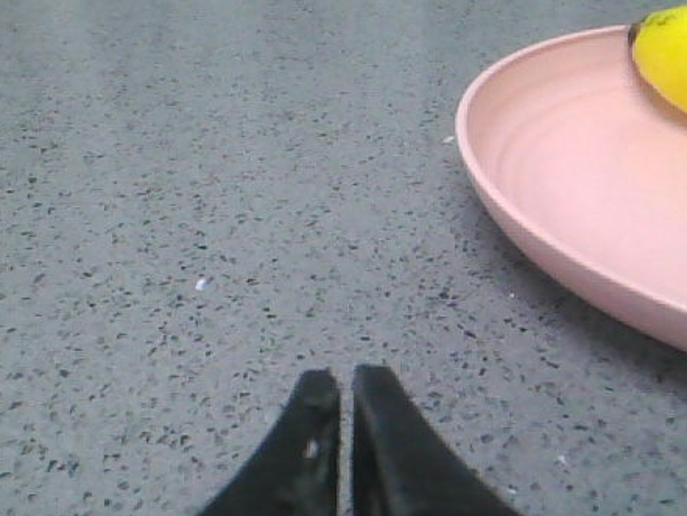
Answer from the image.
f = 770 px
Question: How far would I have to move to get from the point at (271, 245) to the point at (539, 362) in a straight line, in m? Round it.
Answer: 0.09 metres or so.

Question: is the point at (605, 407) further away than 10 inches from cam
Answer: no

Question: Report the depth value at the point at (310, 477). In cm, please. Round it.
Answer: Estimated at 8 centimetres.

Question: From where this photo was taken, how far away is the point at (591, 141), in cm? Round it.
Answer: About 27 centimetres.

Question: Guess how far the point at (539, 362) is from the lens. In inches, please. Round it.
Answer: Looks like 7 inches.

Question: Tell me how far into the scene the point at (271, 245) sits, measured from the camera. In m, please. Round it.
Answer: Its depth is about 0.23 metres.

